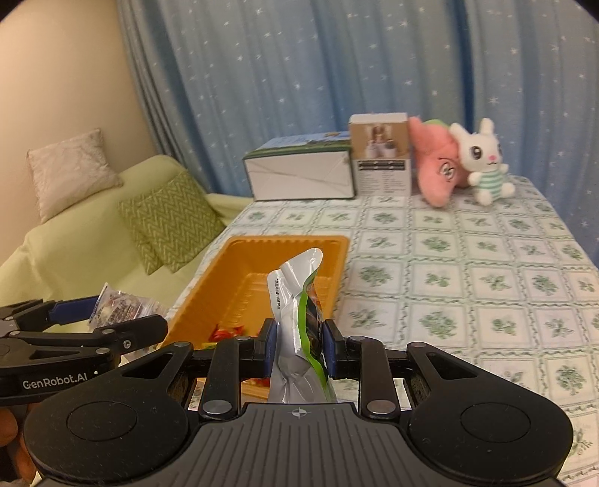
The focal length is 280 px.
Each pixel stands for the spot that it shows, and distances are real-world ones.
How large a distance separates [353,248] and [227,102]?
3.283 feet

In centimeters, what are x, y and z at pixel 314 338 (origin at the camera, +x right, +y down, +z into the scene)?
(0.7, 3.6, 12.8)

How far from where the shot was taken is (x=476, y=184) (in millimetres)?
510

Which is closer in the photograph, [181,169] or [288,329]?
[288,329]

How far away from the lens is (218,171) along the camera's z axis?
1375mm

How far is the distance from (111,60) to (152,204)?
39.10 inches

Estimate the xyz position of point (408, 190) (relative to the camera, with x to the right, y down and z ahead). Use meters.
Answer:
(0.259, -0.161, 0.611)

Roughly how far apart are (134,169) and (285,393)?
148.5cm

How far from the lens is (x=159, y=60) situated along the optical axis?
1032 millimetres

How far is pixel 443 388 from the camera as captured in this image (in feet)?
0.197

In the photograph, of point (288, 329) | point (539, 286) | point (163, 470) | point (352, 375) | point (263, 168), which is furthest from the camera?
point (263, 168)

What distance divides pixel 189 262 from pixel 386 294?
39.98 inches

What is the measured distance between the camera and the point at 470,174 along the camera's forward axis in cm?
55.5

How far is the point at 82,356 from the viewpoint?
9.0 cm

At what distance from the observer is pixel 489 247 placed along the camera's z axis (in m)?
0.420

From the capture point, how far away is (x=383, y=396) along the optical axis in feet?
0.202

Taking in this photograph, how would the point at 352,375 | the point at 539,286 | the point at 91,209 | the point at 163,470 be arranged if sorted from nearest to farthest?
the point at 163,470 < the point at 352,375 < the point at 539,286 < the point at 91,209

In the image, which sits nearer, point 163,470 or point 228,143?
point 163,470

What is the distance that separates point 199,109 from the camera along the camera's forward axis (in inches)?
46.01

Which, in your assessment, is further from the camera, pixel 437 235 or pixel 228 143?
pixel 228 143

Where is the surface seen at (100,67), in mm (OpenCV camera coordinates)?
(-1115, -1082, 998)

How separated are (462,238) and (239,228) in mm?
478

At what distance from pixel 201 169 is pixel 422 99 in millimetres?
1152
